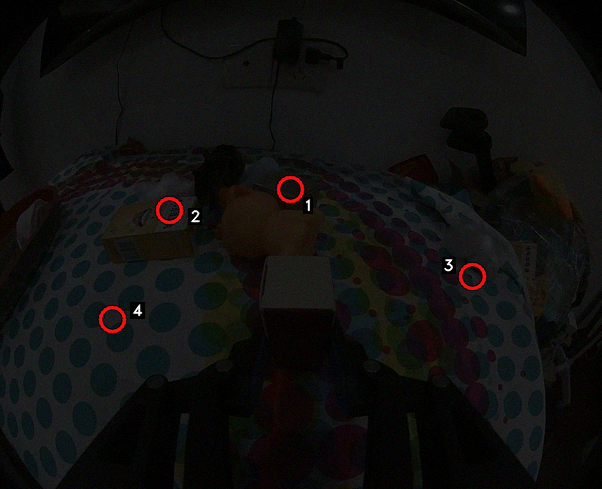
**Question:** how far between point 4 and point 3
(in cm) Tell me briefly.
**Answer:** approx 33.2 cm

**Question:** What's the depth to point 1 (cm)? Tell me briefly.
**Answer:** It's roughly 18.2 cm from the lens.

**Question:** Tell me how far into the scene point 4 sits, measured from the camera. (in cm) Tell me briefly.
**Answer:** Looks like 12.7 cm.

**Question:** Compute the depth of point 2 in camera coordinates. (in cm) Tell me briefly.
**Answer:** Point 2 sits about 17.4 cm away.

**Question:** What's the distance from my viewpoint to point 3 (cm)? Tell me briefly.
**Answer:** It's 19.5 cm away.

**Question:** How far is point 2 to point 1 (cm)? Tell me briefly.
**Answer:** It comes to 10.6 cm.

